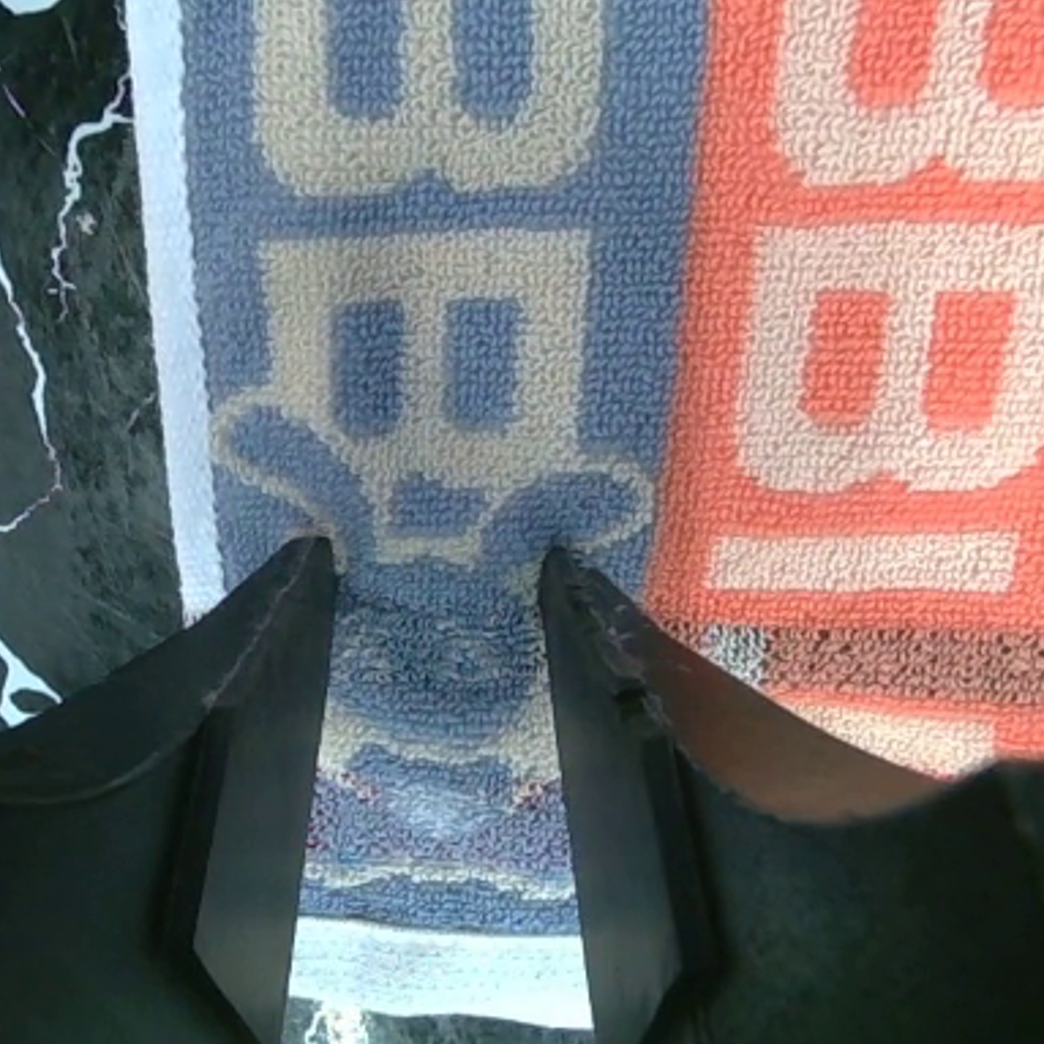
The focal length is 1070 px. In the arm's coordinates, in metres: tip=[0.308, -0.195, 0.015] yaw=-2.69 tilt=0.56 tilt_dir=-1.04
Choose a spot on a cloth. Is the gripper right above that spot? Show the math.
Cloth: at (753, 189)
Where the gripper would land: (438, 577)
Gap right in the picture: about 0.037 m
Gap up in the picture: about 0.055 m
Picture right, in the arm's axes = (cos(yaw), sin(yaw)) = (cos(-2.69), sin(-2.69)) = (-0.900, -0.436)
Picture up, in the arm's axes = (-sin(yaw), cos(yaw)) = (0.436, -0.900)
Move = gap right * picture right + gap up * picture up = 0.037 * (-0.900, -0.436) + 0.055 * (0.436, -0.900) = (-0.009, -0.066) m
Target = tip + move = (0.308, -0.195) + (-0.009, -0.066) = (0.299, -0.261) m
Distance to move = sqrt((-0.009)^2 + (-0.066)^2) = 0.067 m
Lined up (within 0.02 m)? 0.067 >= 0.02, so no
